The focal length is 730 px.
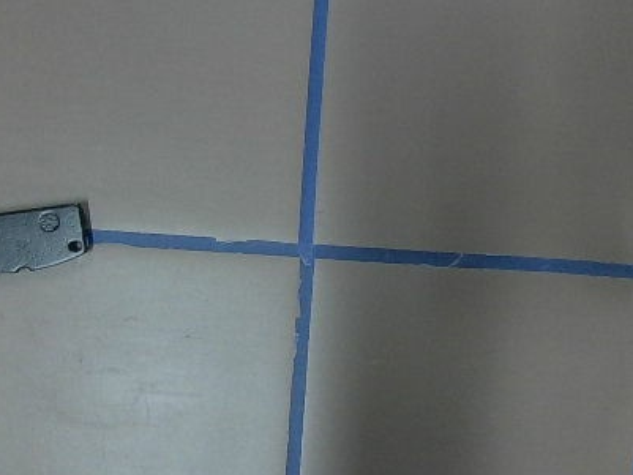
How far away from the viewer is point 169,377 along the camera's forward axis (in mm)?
506

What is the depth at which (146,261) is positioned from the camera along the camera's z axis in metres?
0.51

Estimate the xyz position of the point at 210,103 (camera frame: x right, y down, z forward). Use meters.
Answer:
(-0.073, -0.092, 0.505)

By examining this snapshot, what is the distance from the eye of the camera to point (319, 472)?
50.5 centimetres

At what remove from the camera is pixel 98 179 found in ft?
1.66

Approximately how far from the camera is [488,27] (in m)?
0.50

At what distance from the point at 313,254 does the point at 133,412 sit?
0.17 meters

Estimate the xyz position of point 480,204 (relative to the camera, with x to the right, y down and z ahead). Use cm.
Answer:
(11.3, -2.3, 50.5)

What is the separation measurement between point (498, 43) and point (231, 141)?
19.4 cm

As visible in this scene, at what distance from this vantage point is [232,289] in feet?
1.66

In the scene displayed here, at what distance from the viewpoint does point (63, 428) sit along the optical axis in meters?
0.51

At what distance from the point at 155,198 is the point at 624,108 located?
32.7 centimetres

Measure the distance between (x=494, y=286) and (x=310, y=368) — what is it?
14.0cm

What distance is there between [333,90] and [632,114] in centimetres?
20.5

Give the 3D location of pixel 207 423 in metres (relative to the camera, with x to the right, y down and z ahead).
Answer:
(-0.076, 0.130, 0.506)

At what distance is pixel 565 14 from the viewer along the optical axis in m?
0.50

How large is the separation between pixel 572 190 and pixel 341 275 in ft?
0.55

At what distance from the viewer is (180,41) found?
19.89 inches
